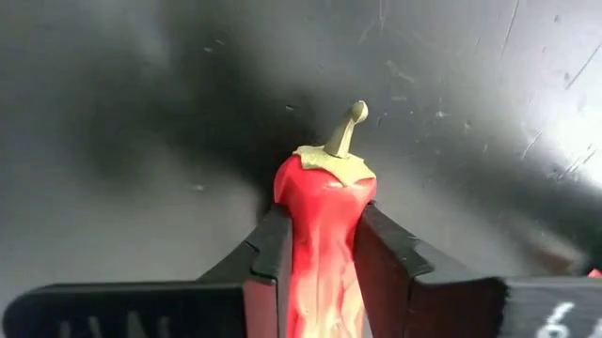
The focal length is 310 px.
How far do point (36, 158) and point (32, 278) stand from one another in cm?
5.2

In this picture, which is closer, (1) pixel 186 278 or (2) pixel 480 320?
(2) pixel 480 320

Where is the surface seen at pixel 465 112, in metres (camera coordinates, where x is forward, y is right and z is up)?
(0.140, 0.076, 0.024)

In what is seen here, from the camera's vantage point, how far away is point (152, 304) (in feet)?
0.112

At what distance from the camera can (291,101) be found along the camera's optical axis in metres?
0.120

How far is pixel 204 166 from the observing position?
0.121 metres

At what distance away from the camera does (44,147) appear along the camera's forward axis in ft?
0.348

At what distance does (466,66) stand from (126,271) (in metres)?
0.170

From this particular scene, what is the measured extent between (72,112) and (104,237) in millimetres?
50

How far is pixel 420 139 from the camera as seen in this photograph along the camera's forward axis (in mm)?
140

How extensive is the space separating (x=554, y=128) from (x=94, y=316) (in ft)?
0.646

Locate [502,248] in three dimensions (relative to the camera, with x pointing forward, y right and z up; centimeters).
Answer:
(17.7, 11.8, -4.9)

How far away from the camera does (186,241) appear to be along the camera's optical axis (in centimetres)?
13.0

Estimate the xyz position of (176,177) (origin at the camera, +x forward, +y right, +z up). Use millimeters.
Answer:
(120, -48, -5)

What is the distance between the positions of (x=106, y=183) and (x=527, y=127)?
0.190 m

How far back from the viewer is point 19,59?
9.6 centimetres

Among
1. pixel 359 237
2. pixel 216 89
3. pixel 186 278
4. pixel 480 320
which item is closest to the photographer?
pixel 480 320

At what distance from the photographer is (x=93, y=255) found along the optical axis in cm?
12.3

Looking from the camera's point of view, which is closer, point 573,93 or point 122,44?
point 122,44

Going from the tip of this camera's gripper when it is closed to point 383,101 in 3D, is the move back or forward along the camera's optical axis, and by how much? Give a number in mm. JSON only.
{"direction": "forward", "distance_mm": 20}

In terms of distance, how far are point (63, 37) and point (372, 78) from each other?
0.355ft

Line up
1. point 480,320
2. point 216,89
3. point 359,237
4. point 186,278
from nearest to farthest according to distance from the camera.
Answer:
point 480,320 < point 359,237 < point 216,89 < point 186,278

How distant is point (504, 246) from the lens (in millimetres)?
177

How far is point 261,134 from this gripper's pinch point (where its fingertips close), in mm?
42

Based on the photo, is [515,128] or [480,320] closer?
[480,320]

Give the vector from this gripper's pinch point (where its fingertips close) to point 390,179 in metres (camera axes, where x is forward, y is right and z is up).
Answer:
(0.034, 0.032, 0.012)

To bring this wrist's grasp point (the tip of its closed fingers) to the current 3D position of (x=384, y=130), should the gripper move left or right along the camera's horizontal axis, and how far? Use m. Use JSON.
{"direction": "right", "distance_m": 0.026}
